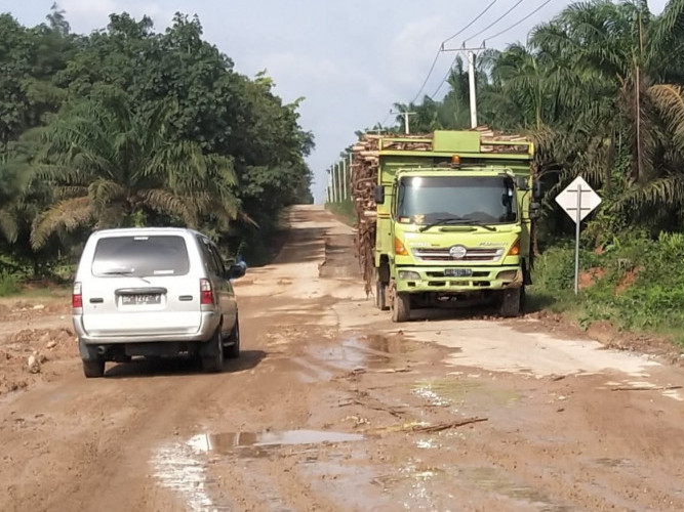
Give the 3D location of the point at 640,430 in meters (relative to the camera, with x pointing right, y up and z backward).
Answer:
(2.41, -1.41, -8.36)

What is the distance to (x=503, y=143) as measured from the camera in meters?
20.2

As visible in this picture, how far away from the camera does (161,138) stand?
36441 mm

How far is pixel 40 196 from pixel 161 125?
15.9 feet

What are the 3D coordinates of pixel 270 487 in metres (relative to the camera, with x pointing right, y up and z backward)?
(-0.48, -1.54, -6.86)

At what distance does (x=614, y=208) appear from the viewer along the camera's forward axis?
93.4 feet

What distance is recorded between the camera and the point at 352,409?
9828 mm

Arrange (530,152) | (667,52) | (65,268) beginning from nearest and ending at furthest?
(530,152), (667,52), (65,268)

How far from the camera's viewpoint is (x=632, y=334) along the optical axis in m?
15.3

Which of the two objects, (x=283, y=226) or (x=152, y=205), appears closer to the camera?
(x=152, y=205)

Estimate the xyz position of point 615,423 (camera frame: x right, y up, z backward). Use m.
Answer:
(2.30, -1.41, -8.69)

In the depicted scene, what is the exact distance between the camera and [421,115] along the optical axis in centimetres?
6340

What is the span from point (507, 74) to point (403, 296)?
67.9ft

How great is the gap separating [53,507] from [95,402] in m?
4.24

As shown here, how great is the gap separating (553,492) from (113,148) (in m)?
30.4

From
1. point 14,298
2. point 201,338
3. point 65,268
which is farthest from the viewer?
point 65,268

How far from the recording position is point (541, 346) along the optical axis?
14.6 meters

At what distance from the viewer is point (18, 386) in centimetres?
1207

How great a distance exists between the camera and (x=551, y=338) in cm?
1576

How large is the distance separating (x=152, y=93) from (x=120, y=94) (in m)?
4.36

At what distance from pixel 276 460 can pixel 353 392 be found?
3.22 metres

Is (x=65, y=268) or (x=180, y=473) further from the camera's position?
(x=65, y=268)

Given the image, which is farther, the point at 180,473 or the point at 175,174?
the point at 175,174
